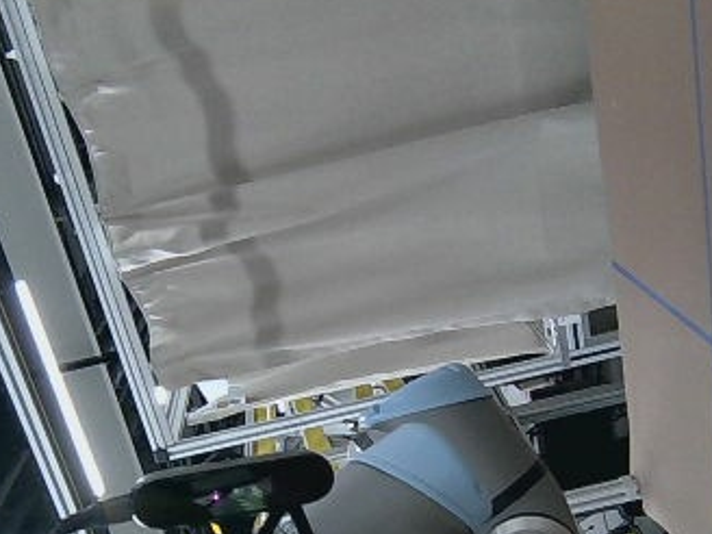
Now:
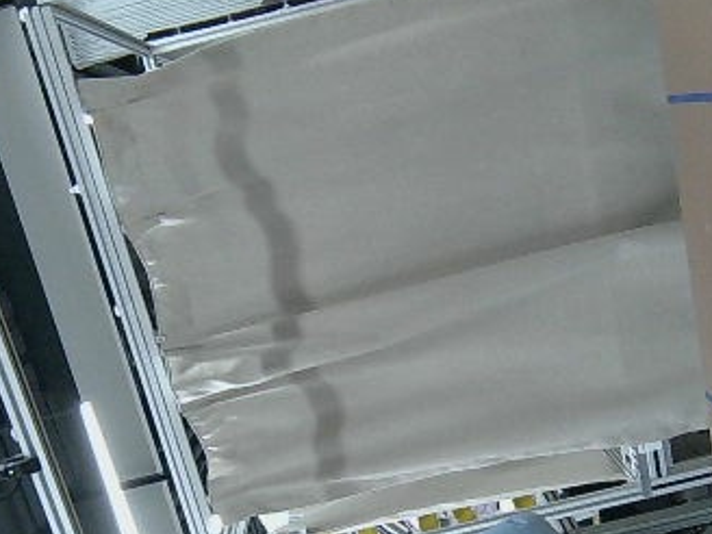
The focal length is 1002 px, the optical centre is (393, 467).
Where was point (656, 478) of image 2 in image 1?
[574, 350]
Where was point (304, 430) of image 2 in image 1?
[242, 300]
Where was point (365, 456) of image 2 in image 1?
[301, 326]
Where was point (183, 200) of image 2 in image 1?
[120, 68]
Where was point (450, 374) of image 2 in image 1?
[382, 247]
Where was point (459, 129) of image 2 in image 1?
[390, 3]
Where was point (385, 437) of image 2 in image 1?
[320, 308]
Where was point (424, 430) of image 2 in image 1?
[357, 302]
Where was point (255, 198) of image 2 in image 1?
[190, 69]
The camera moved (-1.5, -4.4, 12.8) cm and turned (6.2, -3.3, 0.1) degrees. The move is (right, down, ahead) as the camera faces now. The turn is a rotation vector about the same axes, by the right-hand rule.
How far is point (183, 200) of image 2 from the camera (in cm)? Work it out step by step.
Match in image 1: (120, 68)
Lens distortion: small
With the camera's turn undone = (120, 68) rotated by (-6.2, 3.3, -0.1) degrees = (189, 194)
Disparity in x = 189 - 183 = 6 px, too small to triangulate
Depth by eye: about 190.8 cm
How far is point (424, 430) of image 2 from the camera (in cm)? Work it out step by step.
Match in image 1: (357, 302)
Lens distortion: small
With the camera's turn undone = (357, 302) rotated by (-6.2, 3.3, -0.1) degrees = (415, 412)
Disparity in y = 412 - 430 = -18 px
Pixels from centre = 412 - 467 = -55 px
Depth = (focal length * move down - pixels from centre * move ahead) / disparity = (1002 * (-4.4) - (-55) * 12.8) / (-18) = (-4408.8 - (-704)) / (-18) = -3704.8 / (-18) = 205.8 cm
